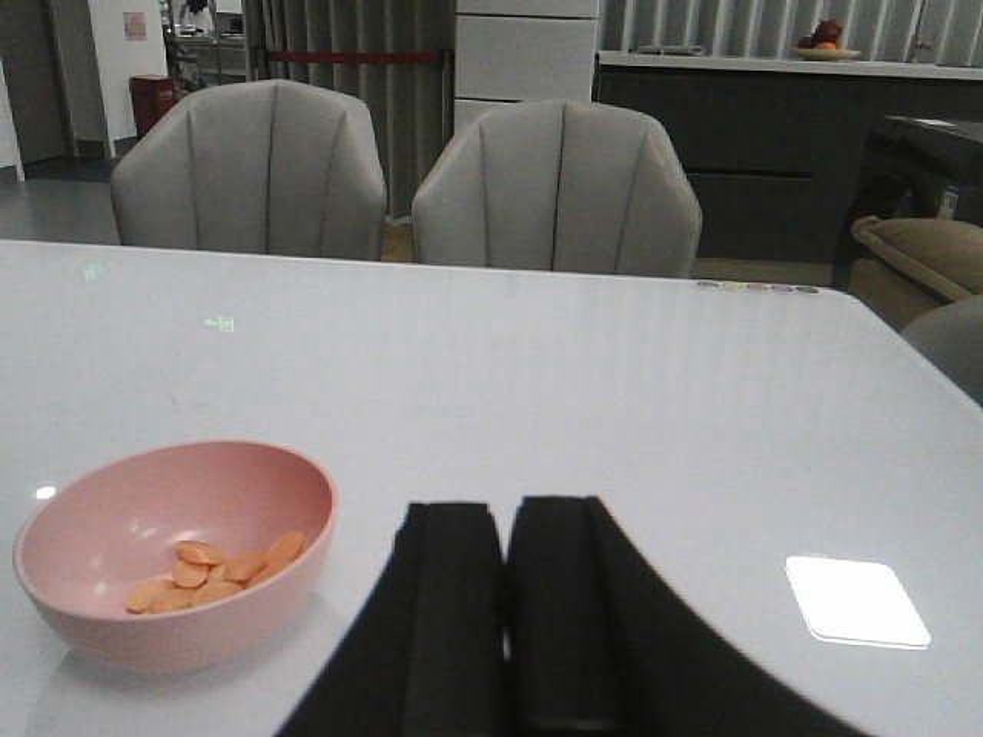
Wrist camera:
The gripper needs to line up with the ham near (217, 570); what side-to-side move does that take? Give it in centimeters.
14 centimeters left, approximately.
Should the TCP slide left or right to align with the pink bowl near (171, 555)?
My answer: left.
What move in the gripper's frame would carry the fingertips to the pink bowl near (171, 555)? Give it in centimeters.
Move 16 centimeters left, 15 centimeters down and 22 centimeters forward.
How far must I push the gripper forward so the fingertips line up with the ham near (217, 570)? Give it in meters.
Estimated 0.21 meters.
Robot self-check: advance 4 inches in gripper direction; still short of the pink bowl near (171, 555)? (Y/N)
Y.
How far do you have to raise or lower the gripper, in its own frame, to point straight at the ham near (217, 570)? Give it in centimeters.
For the arm to point straight at the ham near (217, 570), its up/down shift in the gripper's own frame is 16 centimeters down.
